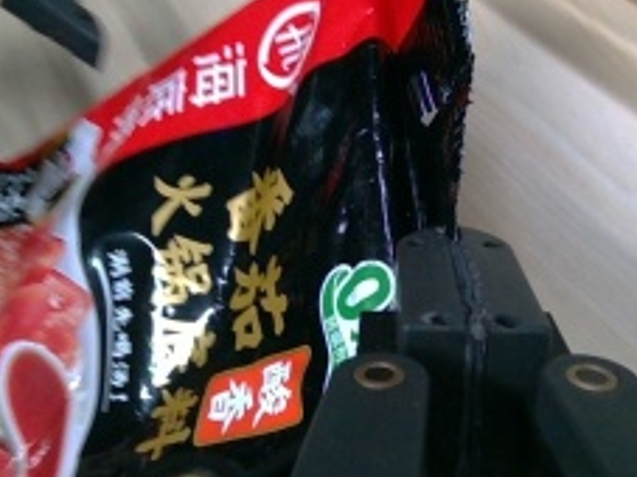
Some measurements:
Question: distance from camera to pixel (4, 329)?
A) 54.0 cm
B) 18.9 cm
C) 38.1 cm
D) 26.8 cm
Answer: B) 18.9 cm

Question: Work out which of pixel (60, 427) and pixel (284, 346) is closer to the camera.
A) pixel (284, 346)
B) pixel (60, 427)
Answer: A) pixel (284, 346)

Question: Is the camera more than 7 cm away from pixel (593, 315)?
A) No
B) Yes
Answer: B) Yes

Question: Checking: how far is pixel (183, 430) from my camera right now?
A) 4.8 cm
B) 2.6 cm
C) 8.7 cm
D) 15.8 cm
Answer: D) 15.8 cm

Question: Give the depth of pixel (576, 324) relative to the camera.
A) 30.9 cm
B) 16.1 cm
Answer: B) 16.1 cm

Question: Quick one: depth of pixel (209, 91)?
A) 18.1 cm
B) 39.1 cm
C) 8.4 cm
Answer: A) 18.1 cm

